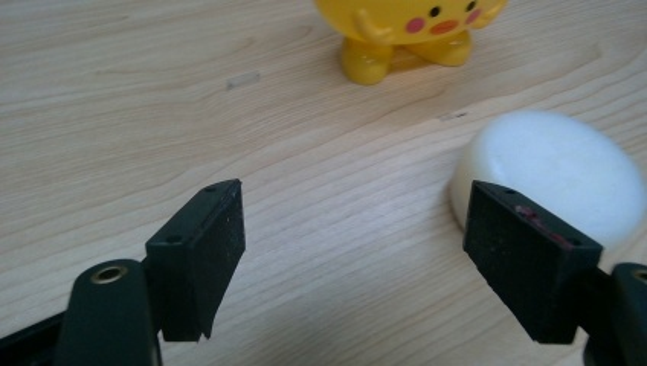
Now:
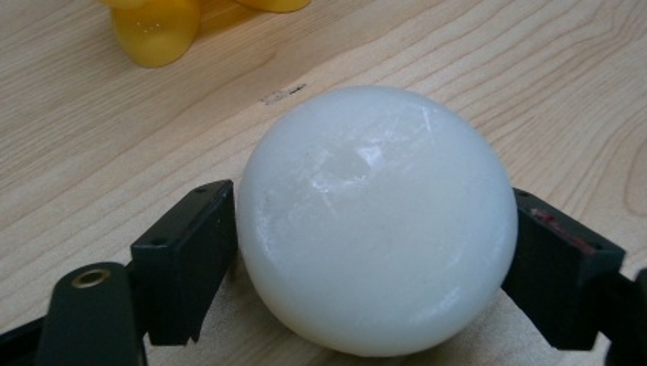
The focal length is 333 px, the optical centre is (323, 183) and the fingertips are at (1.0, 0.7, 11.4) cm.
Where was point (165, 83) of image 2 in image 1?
[371, 95]
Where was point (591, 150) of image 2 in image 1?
out of view
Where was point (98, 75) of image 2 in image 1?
[326, 83]
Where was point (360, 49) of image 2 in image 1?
[503, 98]
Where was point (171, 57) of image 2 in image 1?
[376, 80]
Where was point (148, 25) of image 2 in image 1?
[369, 58]
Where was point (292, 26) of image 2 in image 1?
[454, 75]
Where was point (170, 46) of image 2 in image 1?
[377, 73]
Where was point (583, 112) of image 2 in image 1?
out of view
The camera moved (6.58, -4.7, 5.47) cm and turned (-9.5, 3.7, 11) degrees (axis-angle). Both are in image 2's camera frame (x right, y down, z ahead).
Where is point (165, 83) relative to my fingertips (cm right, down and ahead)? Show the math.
Same point in image 1: (371, 95)
Lens distortion: small
Without the rotation = (371, 95) rotated by (9.5, -3.7, -11) degrees = (327, 28)
Disparity in x = 327 − 165 = 162 px
Pixels from centre = 327 − 323 = 4 px
Depth = (focal length × move right − pixels from centre × move ahead) ÷ disparity = (333 × 6.58 − 4 × 5.47) ÷ 162 = (2191.14 − 21.88) ÷ 162 = 2169.26 ÷ 162 = 13.4 cm
Right of the camera = (x − centre x) × depth ÷ focal length = (165 − 323) × 13.4 ÷ 333 = -6.4 cm
Down from the camera = (y − centre y) × depth ÷ focal length = (83 − 183) × 13.4 ÷ 333 = -4.0 cm
From the fingertips = (right, down, depth) − fingertips = (-6.4, -4.0, 13.4) − (1.0, 0.7, 11.4) = (-7.4, -4.7, 2.0) cm
Would the fingertips close on that exact spot? no
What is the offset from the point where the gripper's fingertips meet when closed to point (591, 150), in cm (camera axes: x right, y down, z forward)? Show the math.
Same point in image 1: out of view, so can't triangulate
Depth ≈ 11.9 cm
Right of the camera = (x − centre x) × depth ÷ focal length = (591 − 323) × 11.9 ÷ 333 = 9.6 cm
Down from the camera = (y − centre y) × depth ÷ focal length = (150 − 183) × 11.9 ÷ 333 = -1.2 cm
From the fingertips = (right, down, depth) − fingertips = (9.6, -1.2, 11.9) − (1.0, 0.7, 11.4) = (8.6, -1.9, 0.5) cm
Would the fingertips close on that exact spot? no
